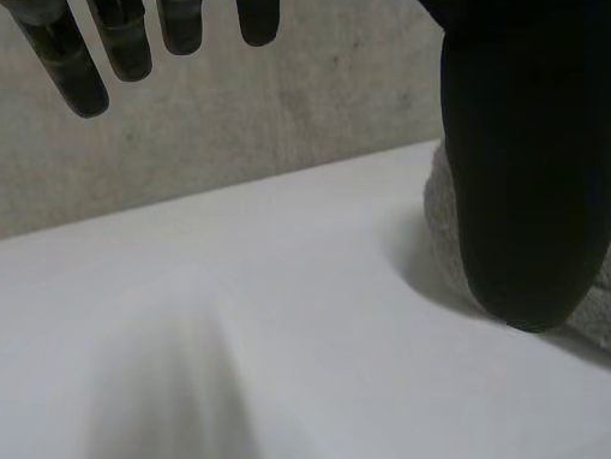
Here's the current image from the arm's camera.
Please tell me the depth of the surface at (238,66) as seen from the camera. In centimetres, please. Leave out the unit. 64.2
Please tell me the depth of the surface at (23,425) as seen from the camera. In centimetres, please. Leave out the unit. 29.1
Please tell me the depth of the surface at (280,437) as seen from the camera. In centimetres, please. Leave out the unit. 26.0
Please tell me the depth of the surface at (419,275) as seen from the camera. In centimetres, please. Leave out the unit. 40.1
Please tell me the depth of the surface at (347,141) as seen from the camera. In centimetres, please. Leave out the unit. 73.7
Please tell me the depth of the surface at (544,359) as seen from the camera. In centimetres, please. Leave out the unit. 29.4
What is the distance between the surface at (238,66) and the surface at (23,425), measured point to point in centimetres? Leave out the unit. 50.4
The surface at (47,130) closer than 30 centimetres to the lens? no
